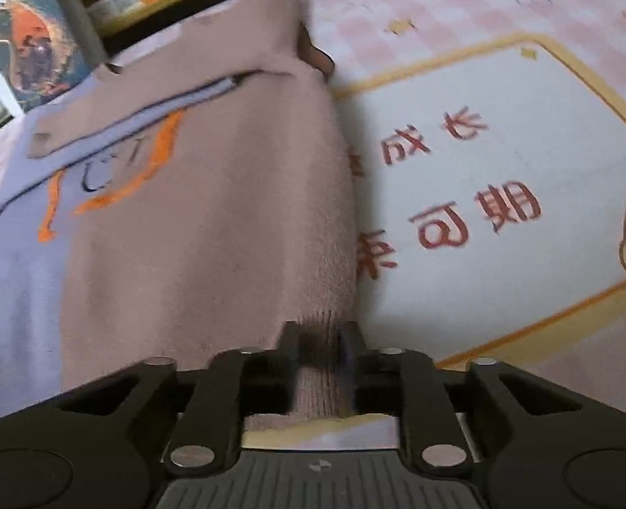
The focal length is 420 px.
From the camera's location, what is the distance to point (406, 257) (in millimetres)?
191

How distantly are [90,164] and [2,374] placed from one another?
0.192 meters

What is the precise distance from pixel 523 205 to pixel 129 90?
14.00 inches

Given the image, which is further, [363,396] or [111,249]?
[111,249]

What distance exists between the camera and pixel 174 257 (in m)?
0.219

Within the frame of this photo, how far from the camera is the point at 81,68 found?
0.476m

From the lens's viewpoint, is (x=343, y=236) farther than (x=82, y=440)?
Yes

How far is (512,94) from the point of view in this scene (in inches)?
8.93

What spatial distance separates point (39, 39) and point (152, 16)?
6.64 inches

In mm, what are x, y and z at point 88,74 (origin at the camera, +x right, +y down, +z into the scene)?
(-303, -237, 481)

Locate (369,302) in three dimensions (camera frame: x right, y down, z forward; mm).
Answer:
(24, 21, 184)

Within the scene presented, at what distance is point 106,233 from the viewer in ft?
0.817

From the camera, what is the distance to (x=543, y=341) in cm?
14.9

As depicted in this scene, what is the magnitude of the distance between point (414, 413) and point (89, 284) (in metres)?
0.220

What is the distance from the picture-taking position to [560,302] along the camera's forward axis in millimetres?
154

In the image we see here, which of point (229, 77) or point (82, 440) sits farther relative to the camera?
point (229, 77)

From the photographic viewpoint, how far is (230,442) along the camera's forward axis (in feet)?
0.203
